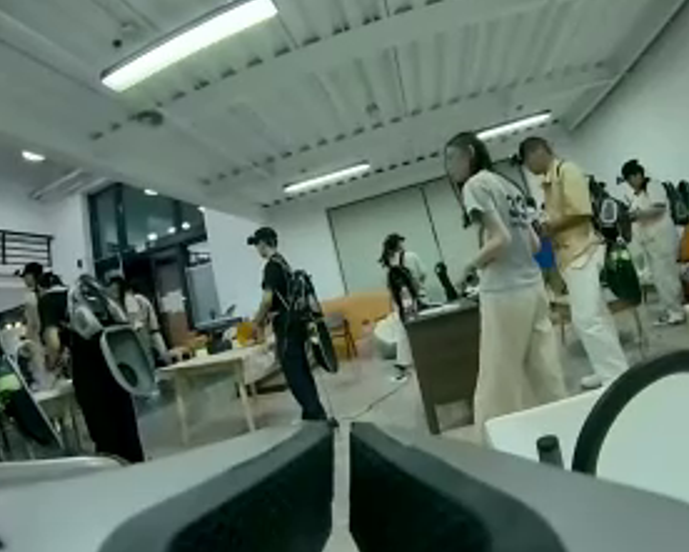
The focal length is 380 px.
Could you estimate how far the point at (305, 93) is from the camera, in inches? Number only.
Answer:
132.3
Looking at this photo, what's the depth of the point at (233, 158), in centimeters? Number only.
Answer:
428.3
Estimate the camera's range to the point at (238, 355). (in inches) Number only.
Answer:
108.7
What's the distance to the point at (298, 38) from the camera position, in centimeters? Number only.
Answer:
252.5
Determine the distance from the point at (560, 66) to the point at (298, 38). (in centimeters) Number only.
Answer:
325.9
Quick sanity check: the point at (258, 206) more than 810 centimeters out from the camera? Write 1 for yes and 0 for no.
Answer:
0
